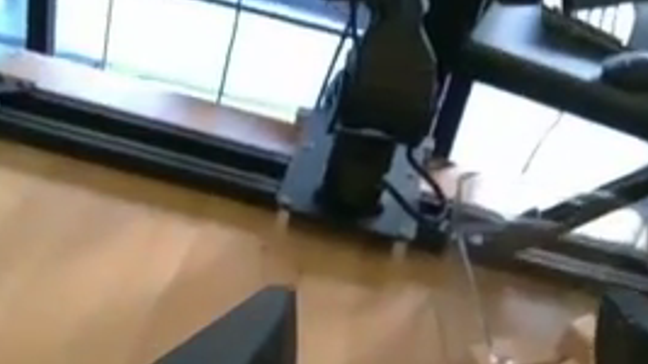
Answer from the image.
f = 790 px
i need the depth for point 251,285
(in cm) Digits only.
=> 62.7
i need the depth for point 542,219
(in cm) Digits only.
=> 70.4
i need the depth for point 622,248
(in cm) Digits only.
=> 74.3
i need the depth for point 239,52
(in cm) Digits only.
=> 304.8
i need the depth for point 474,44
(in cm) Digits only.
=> 102.8
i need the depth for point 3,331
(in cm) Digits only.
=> 53.5
